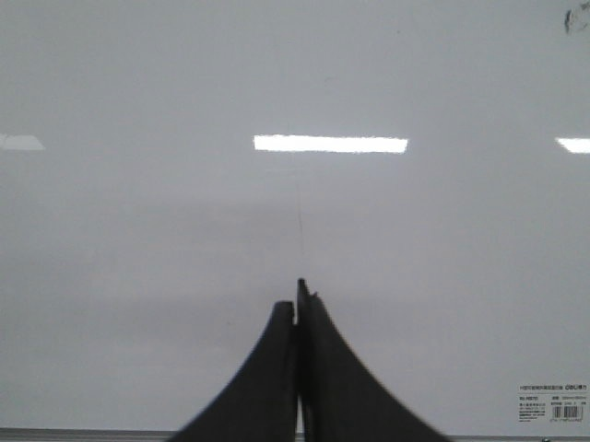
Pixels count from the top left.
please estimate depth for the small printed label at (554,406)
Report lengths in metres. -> Maybe 0.331 metres.
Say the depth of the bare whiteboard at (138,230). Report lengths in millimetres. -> The depth is 320 millimetres.
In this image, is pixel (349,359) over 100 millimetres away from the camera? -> No.
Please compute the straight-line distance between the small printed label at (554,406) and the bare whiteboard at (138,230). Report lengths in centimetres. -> I'd say 32.5 centimetres.
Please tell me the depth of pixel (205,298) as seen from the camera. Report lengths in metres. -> Pixel (205,298) sits about 0.325 metres away.
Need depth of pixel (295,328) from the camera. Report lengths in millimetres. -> The depth is 97 millimetres.
